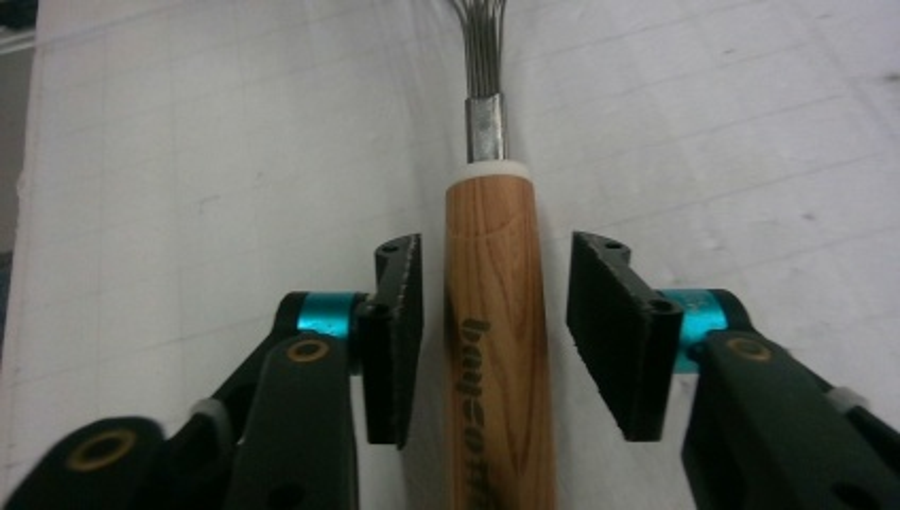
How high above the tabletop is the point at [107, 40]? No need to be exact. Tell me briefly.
It's 0 mm up.
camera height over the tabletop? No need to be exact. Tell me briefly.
It's 114 mm up.
